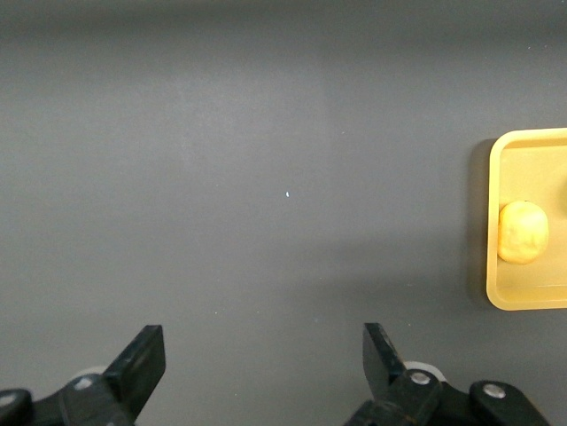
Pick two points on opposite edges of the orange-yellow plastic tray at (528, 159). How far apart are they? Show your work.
Physical size ≈ 26.5 cm
Endpoints: (526, 130), (526, 309)
Apparent size = 309 − 130 = 179 px
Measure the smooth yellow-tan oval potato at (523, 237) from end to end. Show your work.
Physical size ≈ 8.9 cm
Endpoints: (523, 201), (523, 264)
Apparent size = 264 − 201 = 63 px
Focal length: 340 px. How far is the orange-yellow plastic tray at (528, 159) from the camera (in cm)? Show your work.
Depth = focal length × physical size ÷ apparent size = 340 × 26.5 ÷ 179 = 50.3 cm
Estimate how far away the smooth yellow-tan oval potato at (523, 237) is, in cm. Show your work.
Depth = focal length × physical size ÷ apparent size = 340 × 8.9 ÷ 63 = 48.0 cm
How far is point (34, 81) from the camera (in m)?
0.50
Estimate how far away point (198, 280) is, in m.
0.54
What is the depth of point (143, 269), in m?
0.54
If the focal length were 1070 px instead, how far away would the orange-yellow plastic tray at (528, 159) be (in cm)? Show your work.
Depth = focal length × physical size ÷ apparent size = 1070 × 26.5 ÷ 179 = 158.4 cm
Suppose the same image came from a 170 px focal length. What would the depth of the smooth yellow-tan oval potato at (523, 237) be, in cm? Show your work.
Depth = focal length × physical size ÷ apparent size = 170 × 8.9 ÷ 63 = 24.0 cm
